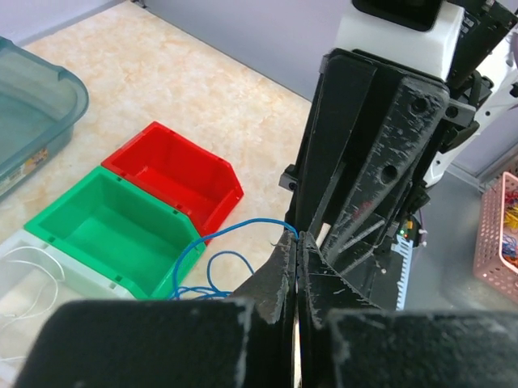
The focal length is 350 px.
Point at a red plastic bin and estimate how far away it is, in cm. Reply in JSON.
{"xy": [187, 177], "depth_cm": 59.1}
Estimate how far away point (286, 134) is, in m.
0.767
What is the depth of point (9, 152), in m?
0.520
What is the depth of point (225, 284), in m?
0.524
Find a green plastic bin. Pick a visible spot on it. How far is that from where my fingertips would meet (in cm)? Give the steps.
Where the fingertips would meet: pixel (297, 239), depth ≈ 14.9 cm
Green plastic bin: pixel (121, 230), depth ≈ 51.0 cm
Ahead = object depth - fingertip depth = 51.0 - 14.9 = 36.1 cm
Right of the fingertips ≈ -25.8 cm
Down from the fingertips ≈ 3.5 cm
Total distance = √(ahead² + right² + down²) = √(36.1² + (-25.8)² + 3.5²) = 44.5 cm
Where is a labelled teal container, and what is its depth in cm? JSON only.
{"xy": [18, 99], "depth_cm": 57.5}
